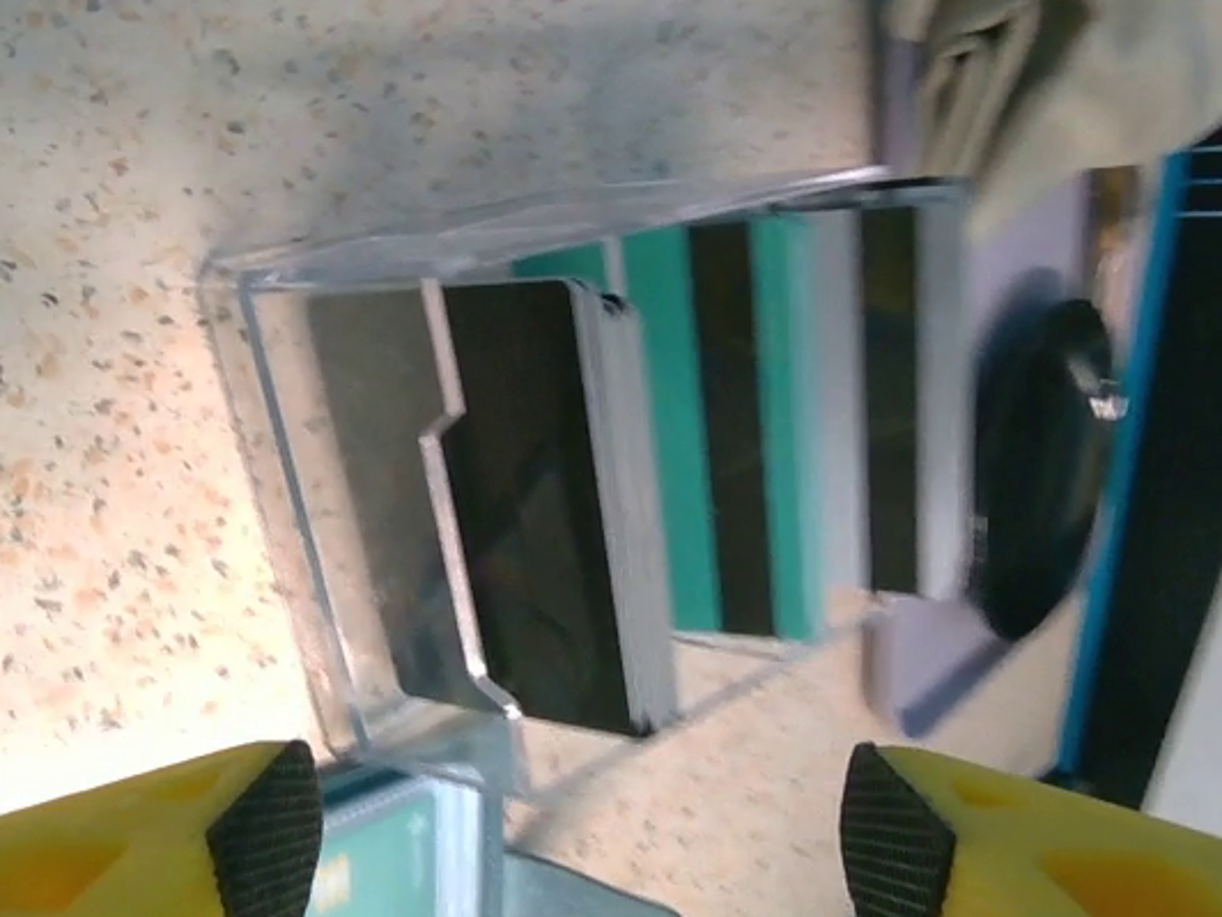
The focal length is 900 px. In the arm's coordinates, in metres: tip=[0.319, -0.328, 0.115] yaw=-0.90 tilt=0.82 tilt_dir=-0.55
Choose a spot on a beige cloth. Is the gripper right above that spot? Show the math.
Beige cloth: at (1073, 26)
Spot straight below the gripper: (194, 562)
Error right in the image ≈ 0.229 m
Error up in the image ≈ 0.117 m
Image right, in the arm's axes = (cos(yaw), sin(yaw)) = (cos(-0.90), sin(-0.90)) = (0.622, -0.783)
Image up, in the arm's axes = (-sin(yaw), cos(yaw)) = (0.783, 0.622)
Move = error right × image right + error up × image up = 0.229 × (0.622, -0.783) + 0.117 × (0.783, 0.622) = (0.234, -0.107) m
Target = tip + move = (0.319, -0.328) + (0.234, -0.107) = (0.553, -0.435) m
Distance to move = √(0.234² + (-0.107)²) = 0.257 m
Lined up (within 0.02 m)? 0.257 ≥ 0.02, so no
